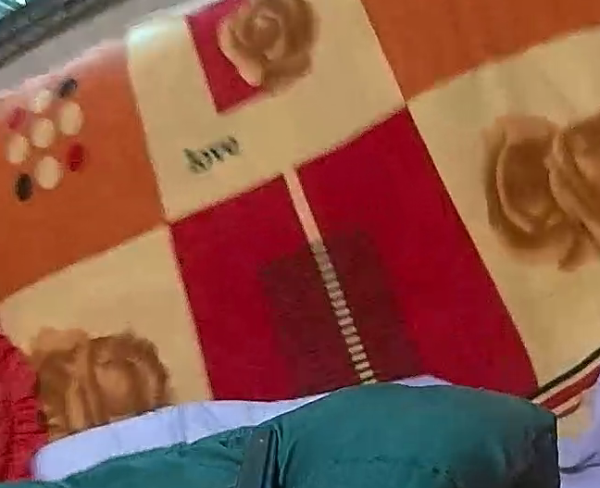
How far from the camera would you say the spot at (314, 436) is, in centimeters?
11
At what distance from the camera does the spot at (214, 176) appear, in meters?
0.56
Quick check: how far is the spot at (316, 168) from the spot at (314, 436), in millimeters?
440
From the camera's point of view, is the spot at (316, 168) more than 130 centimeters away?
no
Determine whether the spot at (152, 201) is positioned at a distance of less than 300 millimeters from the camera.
no
